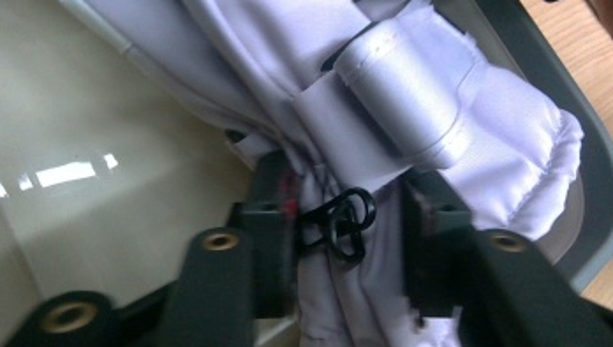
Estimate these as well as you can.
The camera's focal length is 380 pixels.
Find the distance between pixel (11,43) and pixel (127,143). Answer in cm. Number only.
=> 6.2
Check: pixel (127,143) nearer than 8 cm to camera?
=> no
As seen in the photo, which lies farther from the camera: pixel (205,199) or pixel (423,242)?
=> pixel (205,199)
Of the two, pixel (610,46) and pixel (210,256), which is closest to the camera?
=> pixel (210,256)
